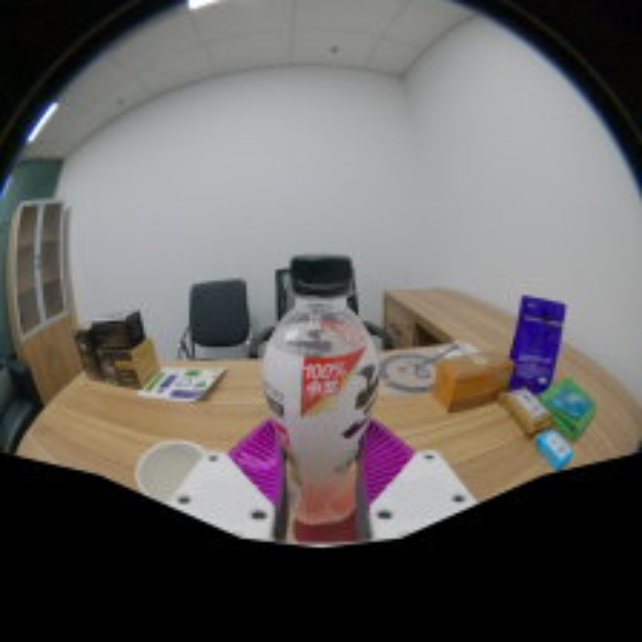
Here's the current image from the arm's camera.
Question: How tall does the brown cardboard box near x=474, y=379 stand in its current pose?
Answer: 0.077 m.

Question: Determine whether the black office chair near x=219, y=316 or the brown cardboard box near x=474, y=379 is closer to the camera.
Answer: The brown cardboard box.

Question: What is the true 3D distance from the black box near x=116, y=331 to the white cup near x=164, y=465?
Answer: 0.375 m.

